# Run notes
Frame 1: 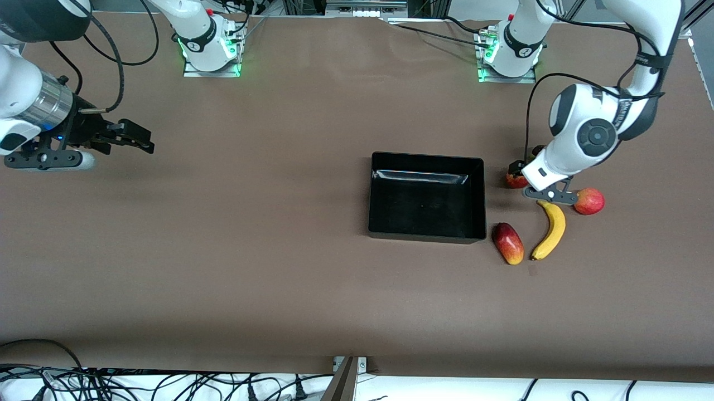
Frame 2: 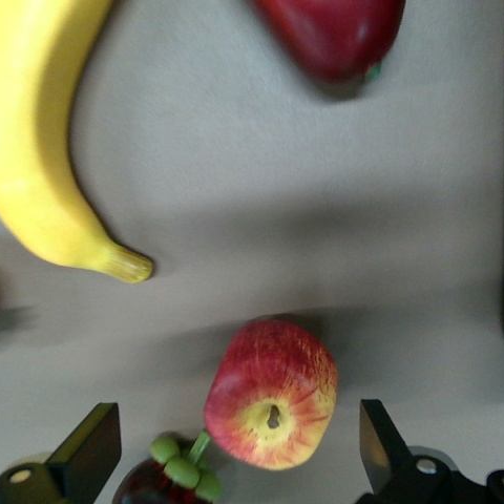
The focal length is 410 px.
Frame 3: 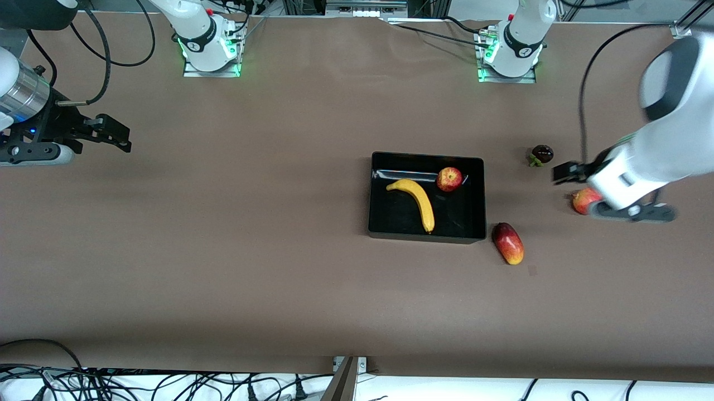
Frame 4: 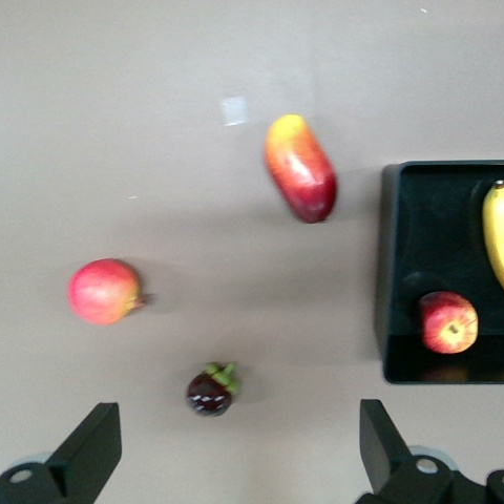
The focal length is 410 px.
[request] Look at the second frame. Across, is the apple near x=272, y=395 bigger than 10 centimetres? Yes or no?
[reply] no
